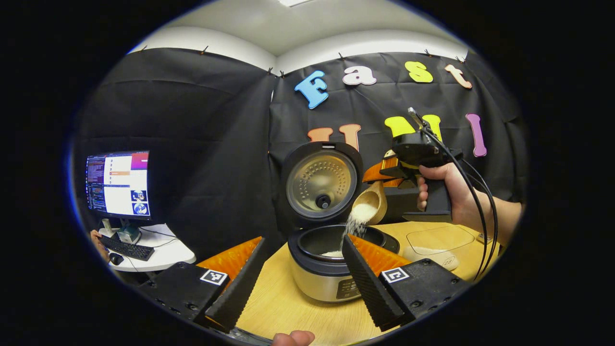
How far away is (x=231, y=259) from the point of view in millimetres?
91

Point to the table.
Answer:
[288,307]

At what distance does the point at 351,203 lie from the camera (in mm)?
424

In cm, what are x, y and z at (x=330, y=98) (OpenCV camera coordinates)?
(15.6, -56.0, 87.5)

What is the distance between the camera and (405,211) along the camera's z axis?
666 millimetres

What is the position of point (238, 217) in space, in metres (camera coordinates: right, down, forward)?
(-0.400, 0.289, 0.800)

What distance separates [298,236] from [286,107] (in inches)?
38.92

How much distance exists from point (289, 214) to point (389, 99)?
0.860 meters

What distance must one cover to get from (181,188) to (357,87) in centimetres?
121.3

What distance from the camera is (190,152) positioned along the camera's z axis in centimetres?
63.1

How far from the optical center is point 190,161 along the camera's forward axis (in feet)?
2.085

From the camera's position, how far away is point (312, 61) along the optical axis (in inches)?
38.40

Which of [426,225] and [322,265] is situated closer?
[322,265]

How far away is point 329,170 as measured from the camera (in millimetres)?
383

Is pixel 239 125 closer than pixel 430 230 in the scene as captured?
No

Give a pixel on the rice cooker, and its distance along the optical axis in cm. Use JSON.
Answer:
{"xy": [331, 269], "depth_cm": 20.3}

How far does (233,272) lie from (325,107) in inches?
39.71

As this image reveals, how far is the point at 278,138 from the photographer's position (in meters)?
0.972

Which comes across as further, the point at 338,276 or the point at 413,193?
the point at 413,193
